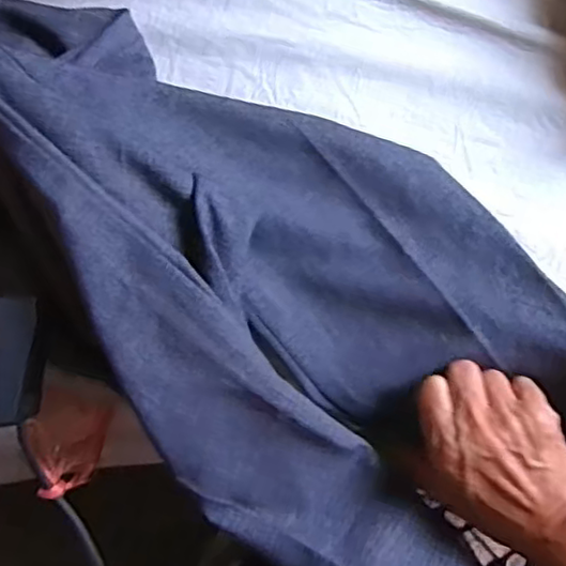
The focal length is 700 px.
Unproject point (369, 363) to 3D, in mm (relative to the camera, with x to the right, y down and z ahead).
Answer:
(57, 52, 455)

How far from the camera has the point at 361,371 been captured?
456 millimetres

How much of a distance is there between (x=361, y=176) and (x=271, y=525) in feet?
0.737

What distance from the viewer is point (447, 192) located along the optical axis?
0.450 metres

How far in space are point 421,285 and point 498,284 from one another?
0.162 ft

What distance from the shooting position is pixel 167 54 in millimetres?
517

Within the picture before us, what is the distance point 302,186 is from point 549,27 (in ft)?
0.706

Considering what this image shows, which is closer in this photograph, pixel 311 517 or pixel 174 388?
pixel 174 388

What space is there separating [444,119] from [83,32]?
0.257 meters

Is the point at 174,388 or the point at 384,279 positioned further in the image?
the point at 384,279

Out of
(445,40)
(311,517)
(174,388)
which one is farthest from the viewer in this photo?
(445,40)

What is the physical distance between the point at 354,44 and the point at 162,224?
0.666ft

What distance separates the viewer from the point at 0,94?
0.390m

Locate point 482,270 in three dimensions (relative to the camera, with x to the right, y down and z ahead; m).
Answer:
(0.129, -0.009, 0.441)

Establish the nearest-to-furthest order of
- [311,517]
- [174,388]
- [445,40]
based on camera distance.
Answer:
[174,388], [311,517], [445,40]

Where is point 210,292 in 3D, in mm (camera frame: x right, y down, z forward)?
(-39, 5, 393)

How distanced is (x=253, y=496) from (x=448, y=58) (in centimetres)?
32.4

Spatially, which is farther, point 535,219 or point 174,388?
point 535,219

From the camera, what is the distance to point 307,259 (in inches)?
17.95

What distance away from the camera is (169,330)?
39.1 centimetres

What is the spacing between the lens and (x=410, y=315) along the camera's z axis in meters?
0.452

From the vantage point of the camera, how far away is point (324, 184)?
454 millimetres

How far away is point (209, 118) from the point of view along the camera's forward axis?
44.7 cm
